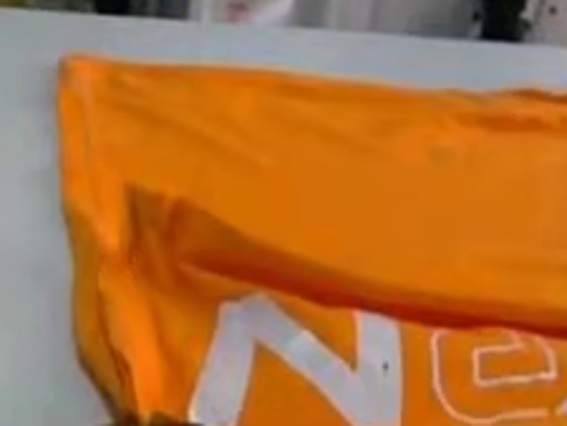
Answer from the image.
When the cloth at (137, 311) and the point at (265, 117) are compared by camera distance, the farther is the point at (265, 117).
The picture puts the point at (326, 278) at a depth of 31 centimetres.
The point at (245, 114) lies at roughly 47 centimetres from the camera.
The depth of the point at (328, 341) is 28 centimetres.
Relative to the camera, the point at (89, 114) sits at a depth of 42 centimetres.
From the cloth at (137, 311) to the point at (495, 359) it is 12 centimetres.
